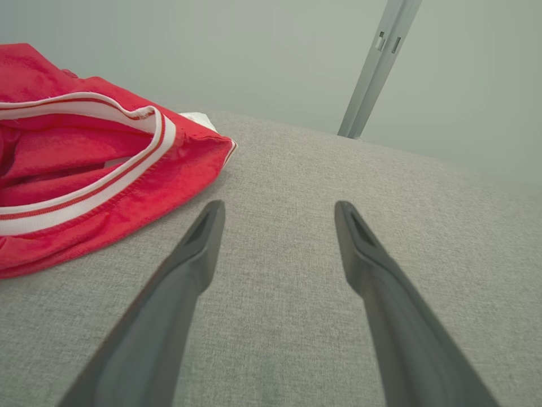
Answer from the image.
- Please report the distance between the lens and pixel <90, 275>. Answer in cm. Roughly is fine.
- 17 cm
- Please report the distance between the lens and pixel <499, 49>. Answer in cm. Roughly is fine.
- 55 cm
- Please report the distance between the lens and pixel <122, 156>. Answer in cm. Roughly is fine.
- 21 cm
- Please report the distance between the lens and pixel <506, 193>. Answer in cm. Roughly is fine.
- 38 cm
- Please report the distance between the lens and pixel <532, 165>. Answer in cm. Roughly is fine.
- 75 cm
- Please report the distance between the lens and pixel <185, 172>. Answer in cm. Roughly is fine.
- 22 cm
